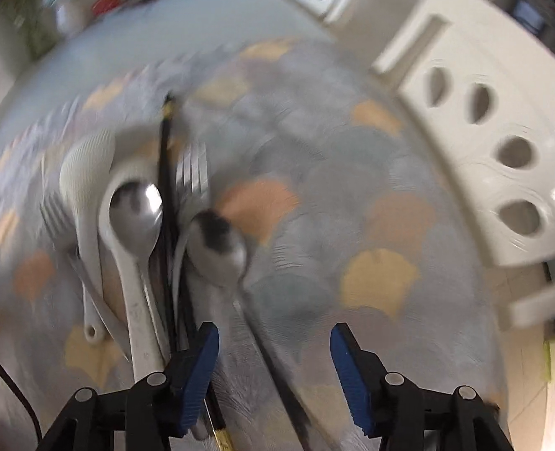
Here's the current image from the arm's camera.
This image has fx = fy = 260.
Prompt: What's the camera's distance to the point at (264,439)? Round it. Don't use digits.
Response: Eleven centimetres.

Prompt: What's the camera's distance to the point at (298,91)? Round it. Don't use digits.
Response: Twenty-two centimetres.

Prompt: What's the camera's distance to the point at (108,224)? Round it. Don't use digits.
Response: Sixteen centimetres.

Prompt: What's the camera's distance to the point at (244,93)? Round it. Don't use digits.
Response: Twenty-two centimetres.

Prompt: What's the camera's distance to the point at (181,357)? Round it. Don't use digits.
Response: Eight centimetres.

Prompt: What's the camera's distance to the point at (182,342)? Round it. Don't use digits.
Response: Thirteen centimetres.

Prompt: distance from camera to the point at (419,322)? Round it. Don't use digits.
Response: Fourteen centimetres.

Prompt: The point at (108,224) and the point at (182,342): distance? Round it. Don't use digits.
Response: Ten centimetres.

